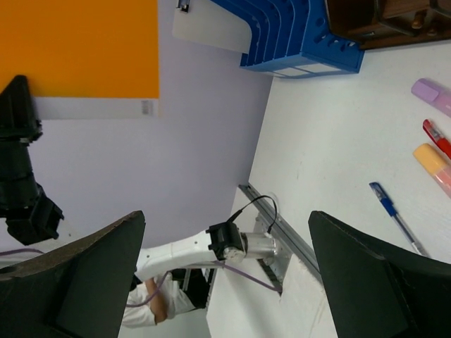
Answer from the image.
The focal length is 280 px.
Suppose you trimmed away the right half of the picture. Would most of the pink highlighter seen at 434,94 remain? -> no
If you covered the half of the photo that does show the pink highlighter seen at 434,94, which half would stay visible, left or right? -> left
